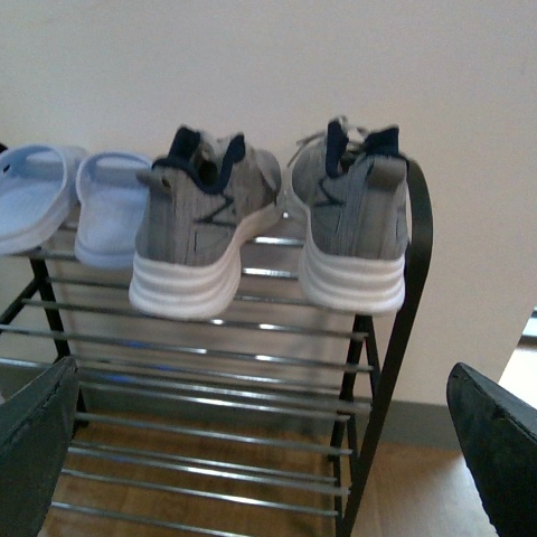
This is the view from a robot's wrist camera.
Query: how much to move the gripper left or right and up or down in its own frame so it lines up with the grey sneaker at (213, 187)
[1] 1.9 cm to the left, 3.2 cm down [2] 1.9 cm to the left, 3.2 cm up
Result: 1
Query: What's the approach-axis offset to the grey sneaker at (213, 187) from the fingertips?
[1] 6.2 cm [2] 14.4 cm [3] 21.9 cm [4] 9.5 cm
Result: 3
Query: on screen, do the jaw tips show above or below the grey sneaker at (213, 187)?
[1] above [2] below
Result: 2
